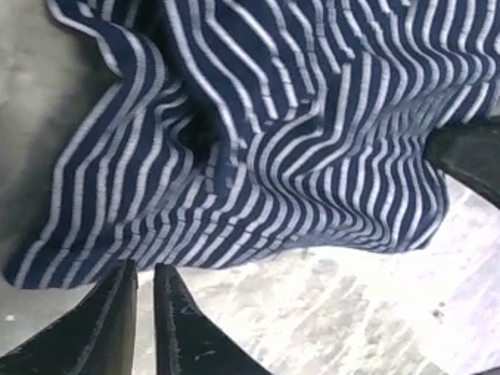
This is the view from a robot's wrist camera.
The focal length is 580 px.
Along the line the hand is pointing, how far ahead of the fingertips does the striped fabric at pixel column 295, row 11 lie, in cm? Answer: around 5.2 centimetres
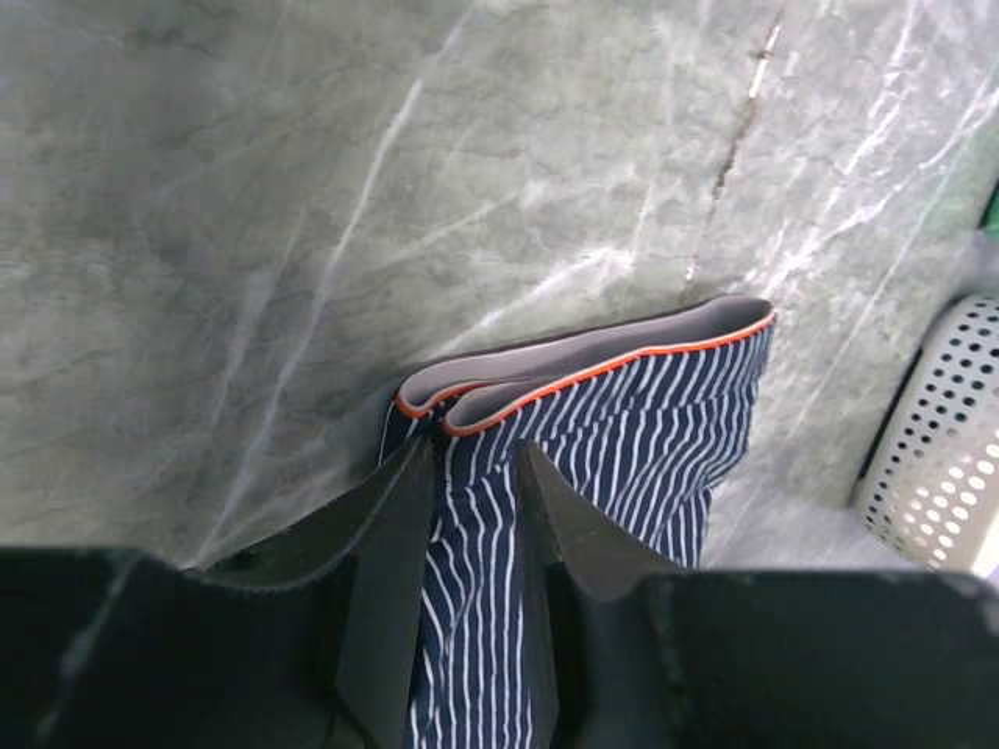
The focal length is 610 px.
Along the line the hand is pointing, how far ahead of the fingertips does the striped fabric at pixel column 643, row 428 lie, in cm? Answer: around 4.7 centimetres
